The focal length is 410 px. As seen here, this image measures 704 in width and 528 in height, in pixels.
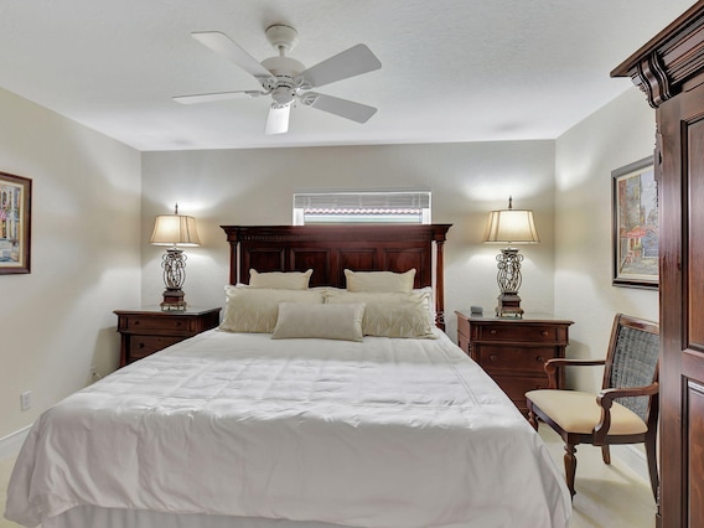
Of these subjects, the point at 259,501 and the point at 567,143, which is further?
the point at 567,143

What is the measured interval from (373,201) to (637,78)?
2.75m

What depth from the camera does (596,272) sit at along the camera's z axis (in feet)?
10.3

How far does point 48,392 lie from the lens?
10.3 feet

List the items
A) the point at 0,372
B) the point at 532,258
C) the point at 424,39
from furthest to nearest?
the point at 532,258, the point at 0,372, the point at 424,39

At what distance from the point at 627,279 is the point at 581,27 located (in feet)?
5.26

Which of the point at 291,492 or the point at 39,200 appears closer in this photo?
the point at 291,492

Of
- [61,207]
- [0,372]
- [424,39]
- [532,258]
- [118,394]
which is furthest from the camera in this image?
[532,258]

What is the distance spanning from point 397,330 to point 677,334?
1923 millimetres

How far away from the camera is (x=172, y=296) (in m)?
3.82

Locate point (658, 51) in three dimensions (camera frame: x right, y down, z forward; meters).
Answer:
(0.92, -0.64, 1.25)

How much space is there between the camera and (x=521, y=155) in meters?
3.86

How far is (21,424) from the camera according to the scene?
292 cm

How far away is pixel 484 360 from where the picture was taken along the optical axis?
11.2 ft

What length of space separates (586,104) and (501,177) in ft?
3.24

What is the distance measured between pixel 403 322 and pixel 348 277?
767 millimetres

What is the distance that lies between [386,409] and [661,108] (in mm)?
1429

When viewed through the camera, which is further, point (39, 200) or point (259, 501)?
point (39, 200)

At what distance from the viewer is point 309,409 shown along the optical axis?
1640 millimetres

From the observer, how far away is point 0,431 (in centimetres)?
274

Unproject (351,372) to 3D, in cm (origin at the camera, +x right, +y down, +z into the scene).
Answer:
(-1, 58, 218)

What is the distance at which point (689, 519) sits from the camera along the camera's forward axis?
1.20m

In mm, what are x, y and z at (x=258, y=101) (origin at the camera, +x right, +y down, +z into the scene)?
(-677, -1176, 2943)
